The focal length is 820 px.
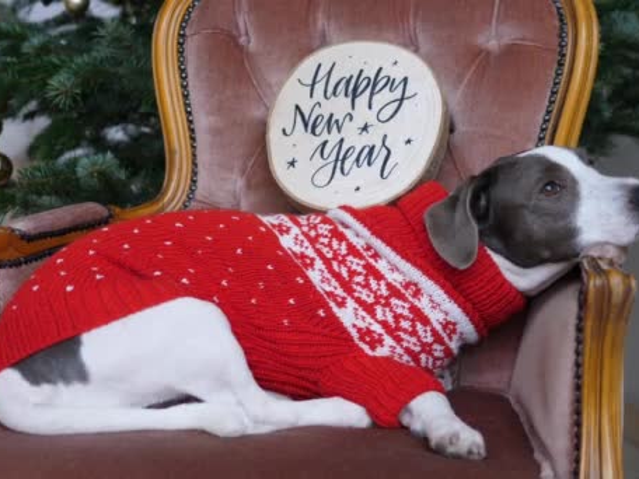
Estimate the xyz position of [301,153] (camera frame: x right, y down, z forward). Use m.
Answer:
(-0.03, -0.16, 1.54)

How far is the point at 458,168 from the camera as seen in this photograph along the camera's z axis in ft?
5.04

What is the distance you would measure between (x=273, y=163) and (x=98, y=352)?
590 mm

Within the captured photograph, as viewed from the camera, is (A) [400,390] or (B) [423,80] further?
(B) [423,80]

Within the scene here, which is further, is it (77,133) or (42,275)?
(77,133)

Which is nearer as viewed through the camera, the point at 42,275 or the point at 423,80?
the point at 42,275

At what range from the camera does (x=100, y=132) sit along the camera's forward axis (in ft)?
6.65

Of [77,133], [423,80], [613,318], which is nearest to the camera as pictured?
[613,318]

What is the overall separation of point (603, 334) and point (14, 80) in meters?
1.28

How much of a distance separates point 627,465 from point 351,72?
136 cm

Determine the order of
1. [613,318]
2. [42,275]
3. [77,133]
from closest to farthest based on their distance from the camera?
[613,318]
[42,275]
[77,133]

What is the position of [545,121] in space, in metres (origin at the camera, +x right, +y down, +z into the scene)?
(0.40, -0.21, 1.46)

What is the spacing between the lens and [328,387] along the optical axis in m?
1.19

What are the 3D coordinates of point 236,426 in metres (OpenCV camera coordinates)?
(-0.11, 0.24, 1.05)

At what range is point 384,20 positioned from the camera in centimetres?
161

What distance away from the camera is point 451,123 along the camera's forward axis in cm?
155

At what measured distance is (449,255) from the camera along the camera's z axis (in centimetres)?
121

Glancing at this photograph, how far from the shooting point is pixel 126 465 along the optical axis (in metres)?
0.90

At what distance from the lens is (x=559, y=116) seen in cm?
146

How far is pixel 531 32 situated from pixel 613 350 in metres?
0.74

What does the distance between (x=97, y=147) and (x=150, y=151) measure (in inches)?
5.1

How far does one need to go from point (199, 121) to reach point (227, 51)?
152 millimetres

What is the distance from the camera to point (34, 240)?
1306 mm
